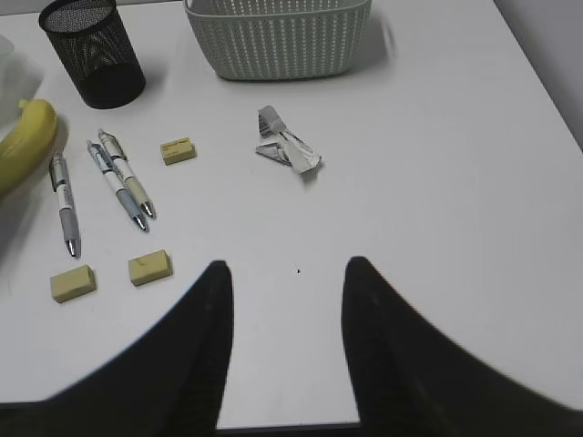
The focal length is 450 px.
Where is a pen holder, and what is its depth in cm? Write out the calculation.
Location: (92, 50)
Endpoints: (62, 63), (129, 38)
Apparent span = sqrt((129 - 62)^2 + (63 - 38)^2) = 72 px
Actual span ≈ 7.4 cm
Distance from the camera = focal length * actual span / apparent span = 450 * 7.4 / 72 = 46.2 cm
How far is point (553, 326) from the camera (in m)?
0.329
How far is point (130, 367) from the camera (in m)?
0.071
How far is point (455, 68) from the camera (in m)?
0.508
